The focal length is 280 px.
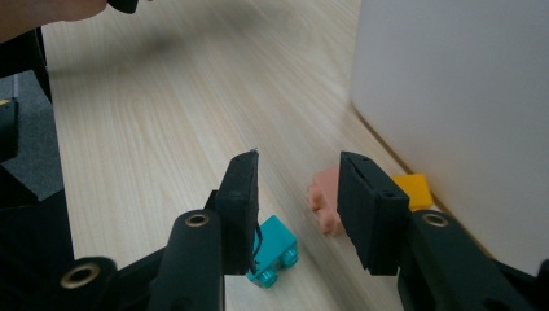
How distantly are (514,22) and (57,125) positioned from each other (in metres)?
0.31

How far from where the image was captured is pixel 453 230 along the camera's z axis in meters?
0.07

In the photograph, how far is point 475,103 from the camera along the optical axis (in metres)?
0.11

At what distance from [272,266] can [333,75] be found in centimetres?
16.9

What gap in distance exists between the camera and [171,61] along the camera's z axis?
277 mm

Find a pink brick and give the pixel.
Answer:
(324,197)

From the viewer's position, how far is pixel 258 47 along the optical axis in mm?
274

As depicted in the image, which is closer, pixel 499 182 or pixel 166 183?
pixel 499 182

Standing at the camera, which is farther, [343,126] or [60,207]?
[60,207]

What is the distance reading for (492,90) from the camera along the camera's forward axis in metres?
0.10

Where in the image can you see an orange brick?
(413,191)

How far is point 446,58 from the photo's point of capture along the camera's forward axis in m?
0.12

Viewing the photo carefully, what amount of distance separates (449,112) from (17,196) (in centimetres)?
47.2

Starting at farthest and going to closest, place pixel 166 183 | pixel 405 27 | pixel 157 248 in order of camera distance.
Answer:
pixel 166 183
pixel 157 248
pixel 405 27

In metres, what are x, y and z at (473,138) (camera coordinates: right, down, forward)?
(0.088, -0.008, 0.123)

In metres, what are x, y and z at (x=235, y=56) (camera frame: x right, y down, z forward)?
(-0.037, -0.095, 0.271)

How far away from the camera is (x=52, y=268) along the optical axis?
251 mm

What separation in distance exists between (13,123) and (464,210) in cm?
151.9

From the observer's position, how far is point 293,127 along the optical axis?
0.22 m

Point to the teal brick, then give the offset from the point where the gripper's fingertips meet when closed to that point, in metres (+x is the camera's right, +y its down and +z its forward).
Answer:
(277, 245), offset (-0.007, 0.041, 0.035)
